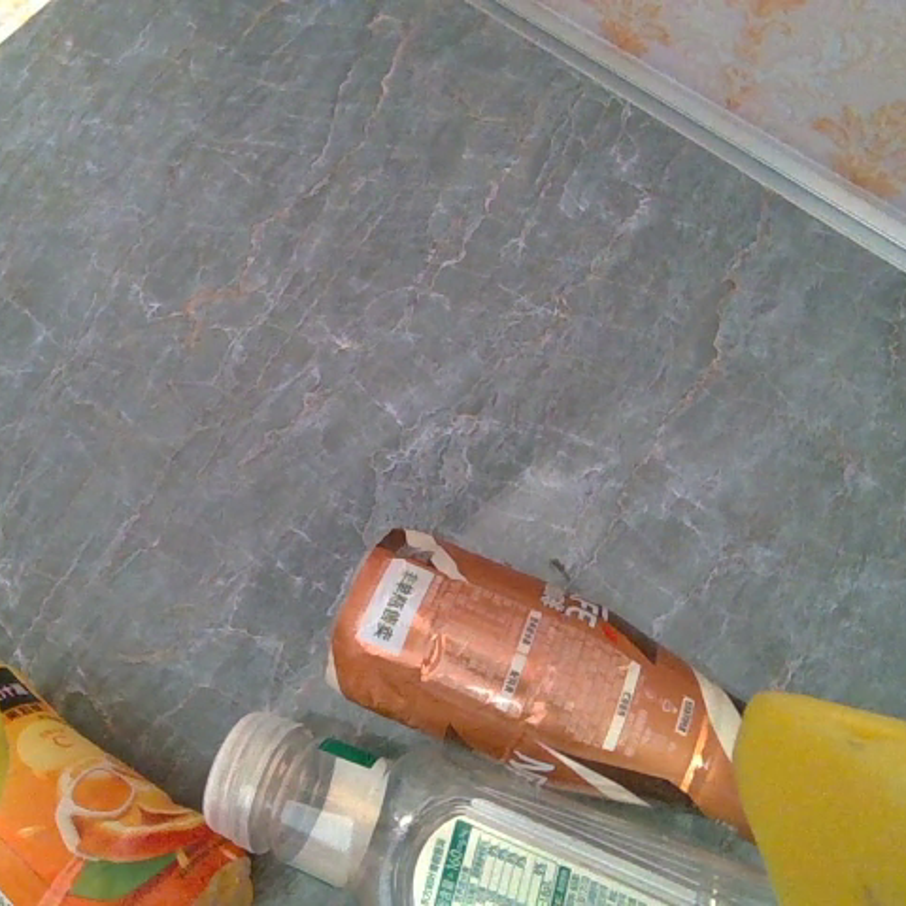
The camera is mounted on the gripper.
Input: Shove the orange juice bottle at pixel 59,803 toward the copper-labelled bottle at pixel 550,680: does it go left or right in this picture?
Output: Right
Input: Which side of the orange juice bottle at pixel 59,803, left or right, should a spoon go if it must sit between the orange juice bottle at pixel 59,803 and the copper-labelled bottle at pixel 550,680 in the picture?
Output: Right
